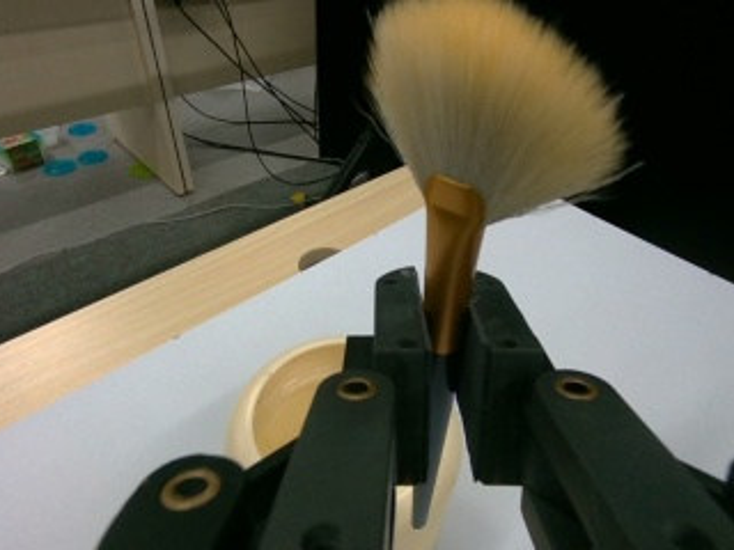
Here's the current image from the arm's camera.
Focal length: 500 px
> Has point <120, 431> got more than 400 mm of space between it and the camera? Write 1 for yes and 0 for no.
0
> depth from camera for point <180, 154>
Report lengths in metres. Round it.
1.65 m
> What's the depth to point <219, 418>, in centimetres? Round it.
32 cm
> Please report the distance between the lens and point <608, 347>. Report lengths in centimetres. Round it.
37 cm
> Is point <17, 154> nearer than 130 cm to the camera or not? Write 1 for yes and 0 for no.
0
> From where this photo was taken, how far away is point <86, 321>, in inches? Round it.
16 in
